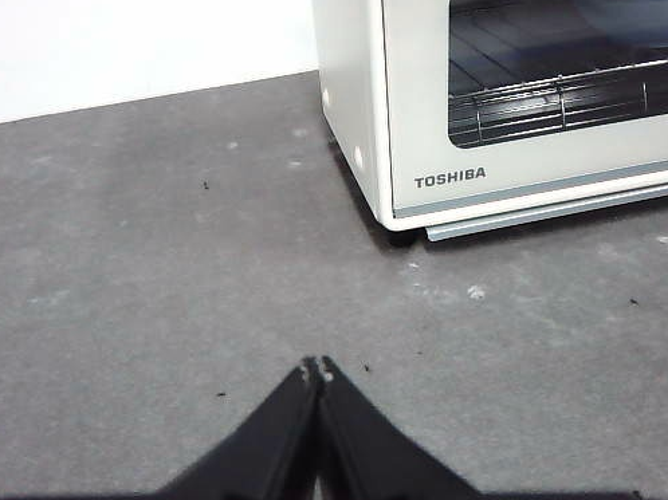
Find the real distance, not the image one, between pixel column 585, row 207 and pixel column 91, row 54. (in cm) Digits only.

56.6

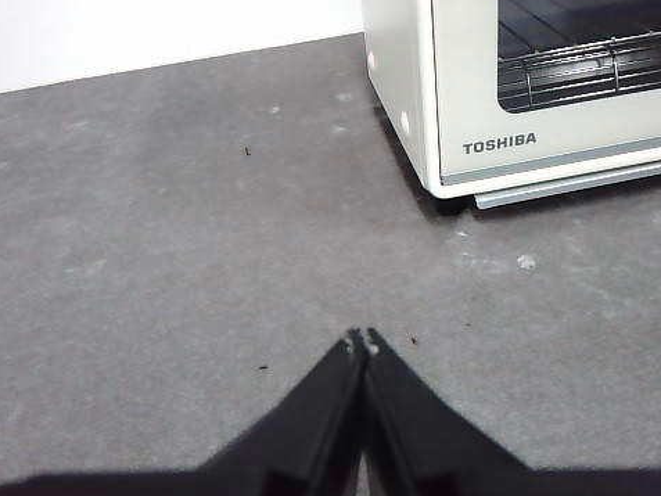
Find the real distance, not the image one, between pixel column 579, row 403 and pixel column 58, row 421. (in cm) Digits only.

22.9

